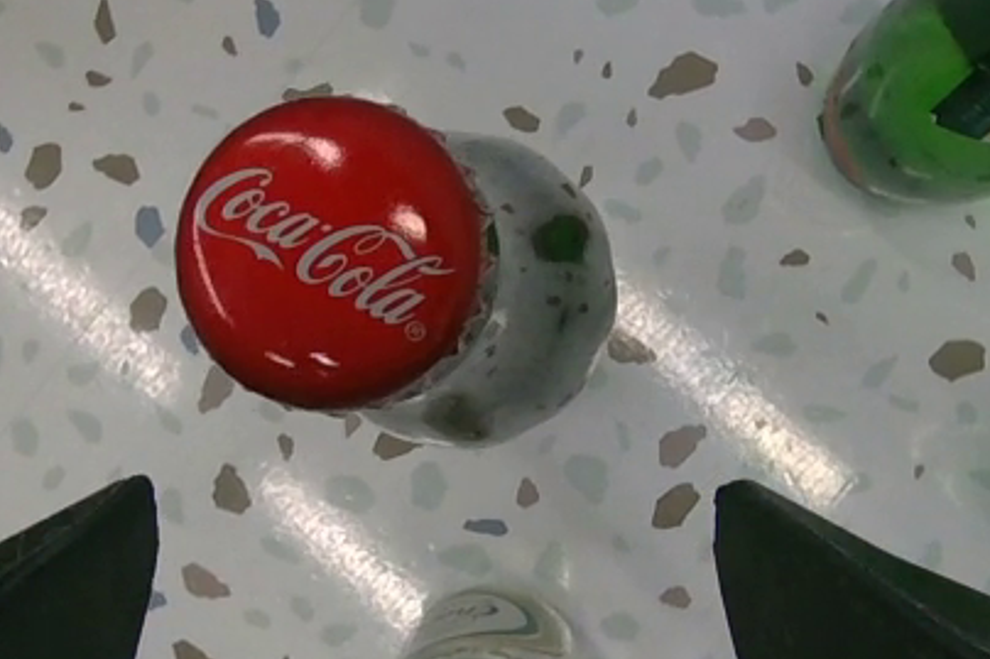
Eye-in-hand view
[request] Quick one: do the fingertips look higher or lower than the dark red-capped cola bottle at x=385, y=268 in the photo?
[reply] Lower
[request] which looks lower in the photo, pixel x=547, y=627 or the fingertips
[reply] Pixel x=547, y=627
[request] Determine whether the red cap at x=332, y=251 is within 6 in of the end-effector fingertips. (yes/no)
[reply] Yes
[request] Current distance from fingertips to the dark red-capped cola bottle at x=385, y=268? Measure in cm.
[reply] 7.6 cm
